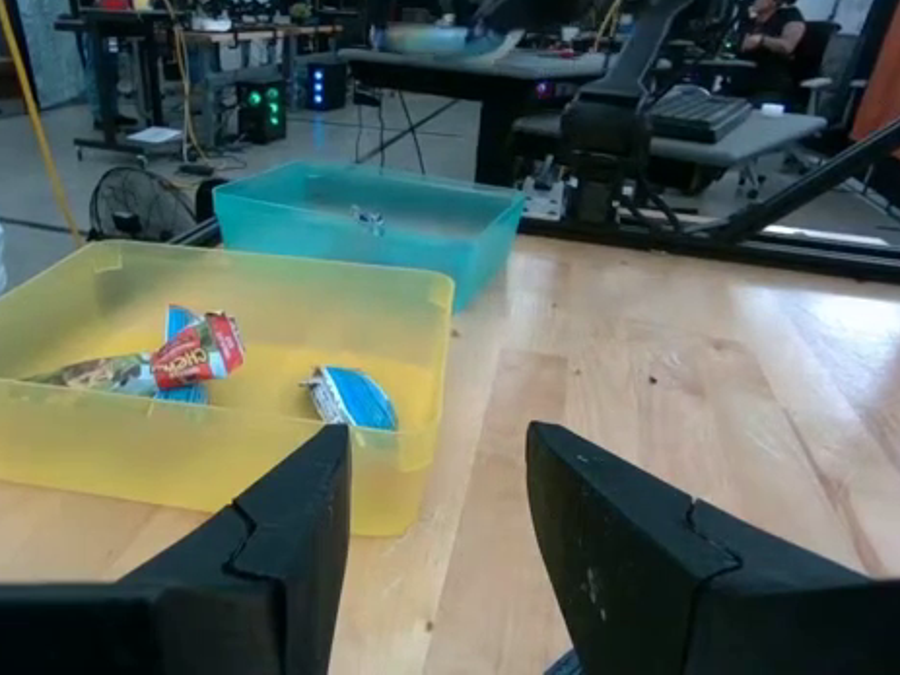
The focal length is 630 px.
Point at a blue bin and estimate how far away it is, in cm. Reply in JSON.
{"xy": [282, 207], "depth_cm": 55.6}
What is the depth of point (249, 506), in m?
0.074
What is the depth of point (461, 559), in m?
0.300
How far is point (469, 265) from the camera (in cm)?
51.5
